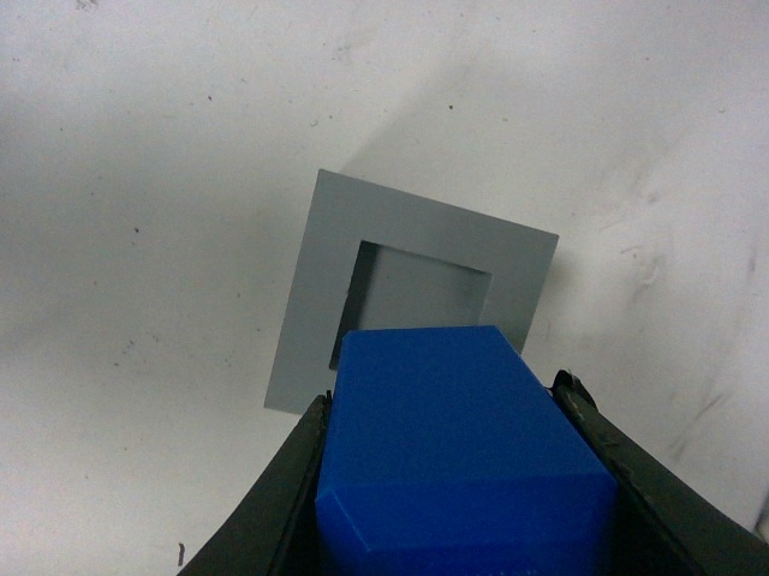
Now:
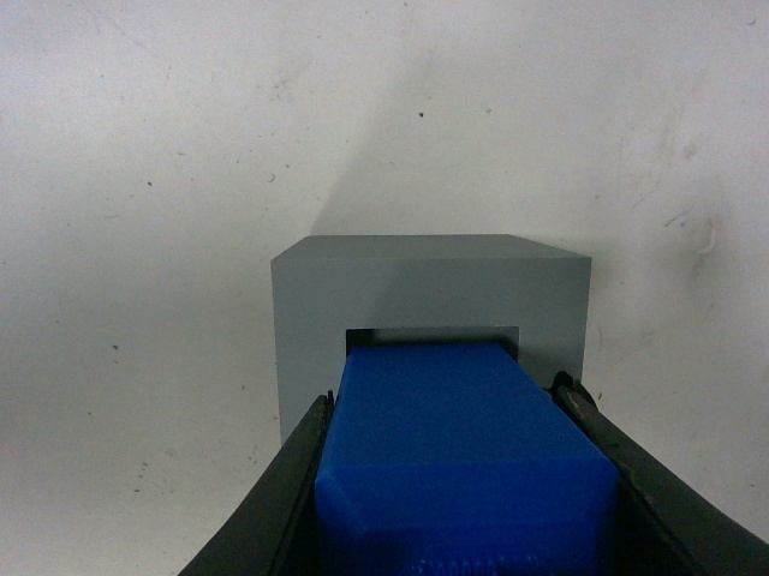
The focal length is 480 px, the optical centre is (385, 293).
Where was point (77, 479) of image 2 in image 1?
[65, 340]
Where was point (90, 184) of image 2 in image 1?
[158, 83]
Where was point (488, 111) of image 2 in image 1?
[505, 119]
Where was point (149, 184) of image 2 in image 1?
[209, 98]
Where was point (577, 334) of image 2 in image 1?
[535, 292]
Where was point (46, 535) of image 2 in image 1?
[20, 384]
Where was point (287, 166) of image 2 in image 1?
[330, 116]
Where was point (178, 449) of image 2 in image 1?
[165, 335]
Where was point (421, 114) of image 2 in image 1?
[450, 107]
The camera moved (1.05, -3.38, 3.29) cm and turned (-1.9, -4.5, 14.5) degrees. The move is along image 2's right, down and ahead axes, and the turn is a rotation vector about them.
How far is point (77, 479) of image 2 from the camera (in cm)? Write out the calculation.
Same point in image 1: (65, 340)
Lens distortion: small
Corrected for the turn = (65, 340) rotated by (1.9, 4.5, -14.5) degrees = (136, 392)
Parallax in y = 392 − 479 = -87 px
Pixels from centre = 392 − 293 = 99 px
Depth = (focal length × move down − pixels from centre × move ahead) ÷ parallax = (480 × (-3.38) − 99 × 3.29) ÷ (-87) = (-1622.4 − 325.71) ÷ (-87) = -1948.11 ÷ (-87) = 22.4 cm
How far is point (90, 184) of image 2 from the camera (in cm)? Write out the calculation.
Same point in image 1: (158, 83)
Lens distortion: small
Corrected for the turn = (158, 83) rotated by (1.9, 4.5, -14.5) degrees = (154, 130)
Parallax in x = 154 − 90 = 64 px
Pixels from centre = 154 − 385 = -231 px
Depth = (focal length × move right − pixels from centre × move ahead) ÷ parallax = (480 × 1.05 − (-231) × 3.29) ÷ 64 = (504 − (-759.99)) ÷ 64 = 1263.99 ÷ 64 = 19.7 cm
